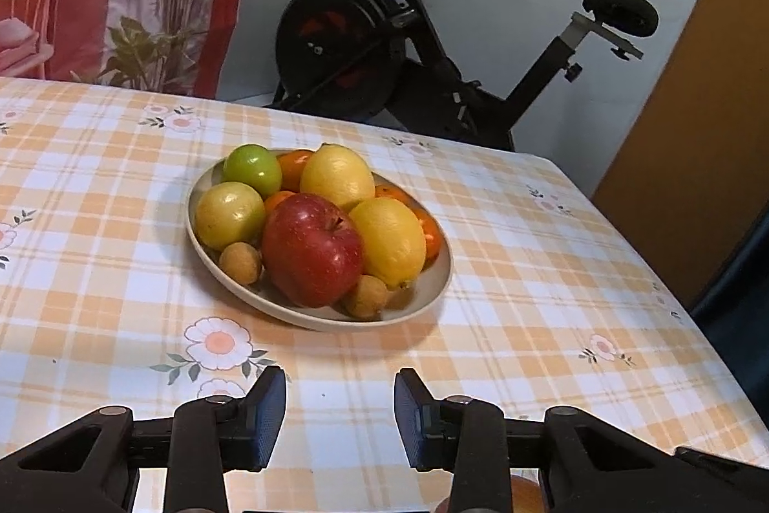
Let me know the depth of the beige plate near (431, 285).
[a] 0.690 m
[b] 0.338 m
Answer:
[b]
For a two-finger grasp, how wide is the red apple near (309, 242)?
[a] 0.133 m
[b] 0.030 m
[c] 0.063 m
Answer:
[c]
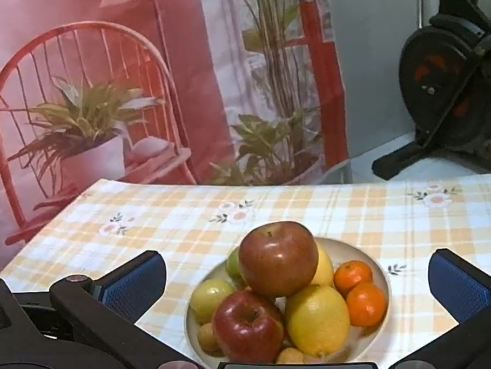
Let me know the depth of the lemon near (317, 315).
[a] 0.638 m
[b] 0.068 m
[c] 0.143 m
[d] 0.302 m
Answer:
[d]
For a two-finger grasp, how wide is the large red apple near (278, 257)?
[a] 0.063 m
[b] 0.023 m
[c] 0.103 m
[d] 0.038 m
Answer:
[a]
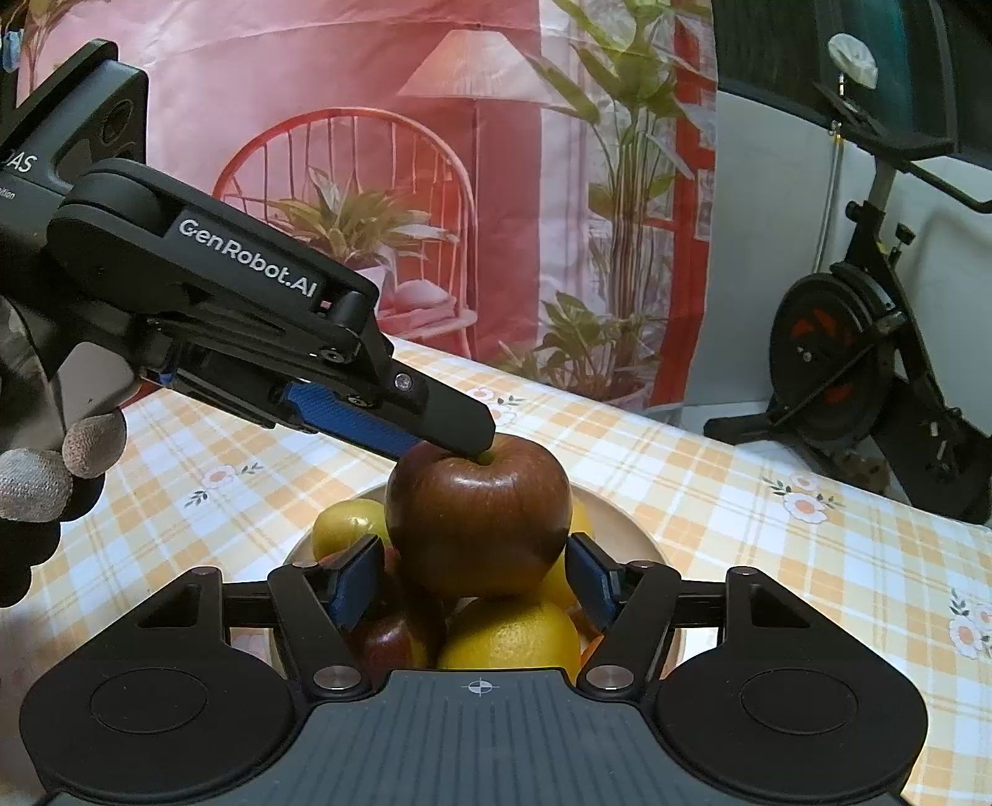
Let me know the depth of the beige plate near (625, 541).
[a] 0.115 m
[b] 0.234 m
[c] 0.057 m
Answer:
[b]
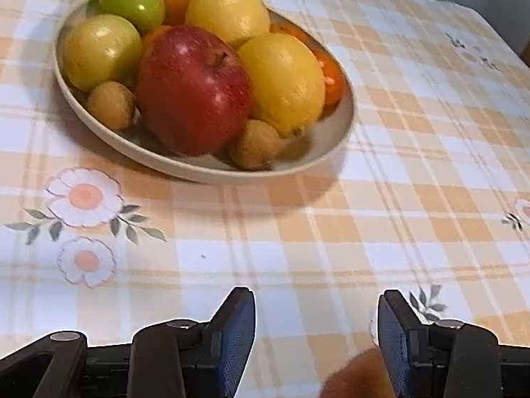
Let me know the depth of the red apple near (192, 87).
[a] 0.059 m
[b] 0.121 m
[c] 0.247 m
[d] 0.507 m
Answer:
[c]
